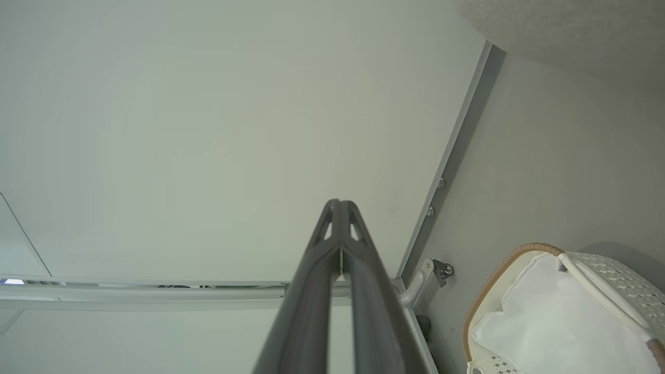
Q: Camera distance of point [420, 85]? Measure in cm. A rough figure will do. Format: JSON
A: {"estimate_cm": 60}
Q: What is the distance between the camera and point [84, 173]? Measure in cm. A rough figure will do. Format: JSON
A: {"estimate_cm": 59}
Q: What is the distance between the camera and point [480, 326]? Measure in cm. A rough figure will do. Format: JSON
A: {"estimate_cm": 47}
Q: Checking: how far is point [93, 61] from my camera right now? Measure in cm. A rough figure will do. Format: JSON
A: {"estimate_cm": 48}
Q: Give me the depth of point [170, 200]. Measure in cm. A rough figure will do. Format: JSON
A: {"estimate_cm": 67}
